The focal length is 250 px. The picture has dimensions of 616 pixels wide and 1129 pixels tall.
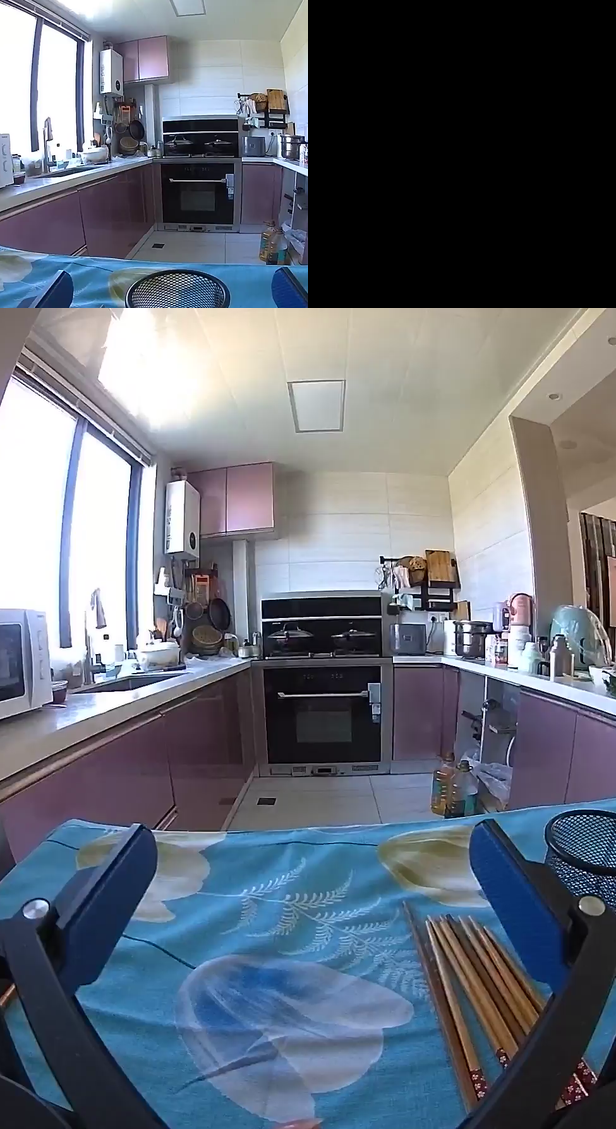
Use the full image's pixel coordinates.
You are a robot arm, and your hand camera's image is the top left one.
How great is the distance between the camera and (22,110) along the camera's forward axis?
168.0 centimetres

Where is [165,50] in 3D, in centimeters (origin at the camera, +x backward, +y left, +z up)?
(-270.3, -11.2, 122.7)

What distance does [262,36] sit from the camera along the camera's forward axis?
2.53 metres

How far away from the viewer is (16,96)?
161.4cm

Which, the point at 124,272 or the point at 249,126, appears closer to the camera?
the point at 124,272

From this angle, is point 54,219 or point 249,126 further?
point 249,126

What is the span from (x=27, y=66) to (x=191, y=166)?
178.2cm

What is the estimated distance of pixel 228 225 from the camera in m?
2.32

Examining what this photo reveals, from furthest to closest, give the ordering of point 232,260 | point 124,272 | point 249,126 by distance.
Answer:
1. point 249,126
2. point 232,260
3. point 124,272

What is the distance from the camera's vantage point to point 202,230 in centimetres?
239.6

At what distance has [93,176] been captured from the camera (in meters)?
1.37

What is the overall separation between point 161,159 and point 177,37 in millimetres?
1557

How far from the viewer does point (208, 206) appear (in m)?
2.37

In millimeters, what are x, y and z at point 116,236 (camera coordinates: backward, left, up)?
(-1627, 269, -571)

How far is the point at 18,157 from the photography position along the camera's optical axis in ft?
4.81

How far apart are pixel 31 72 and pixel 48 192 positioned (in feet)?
4.18

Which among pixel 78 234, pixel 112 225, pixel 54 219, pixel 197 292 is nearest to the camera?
pixel 197 292

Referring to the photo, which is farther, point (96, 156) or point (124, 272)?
point (96, 156)

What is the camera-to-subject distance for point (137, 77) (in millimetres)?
2801

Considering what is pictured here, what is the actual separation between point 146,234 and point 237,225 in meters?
0.93

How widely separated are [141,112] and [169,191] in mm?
1118

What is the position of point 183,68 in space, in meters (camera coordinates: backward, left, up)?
(-2.919, -0.347, 1.079)

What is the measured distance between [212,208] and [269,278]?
2.13 metres
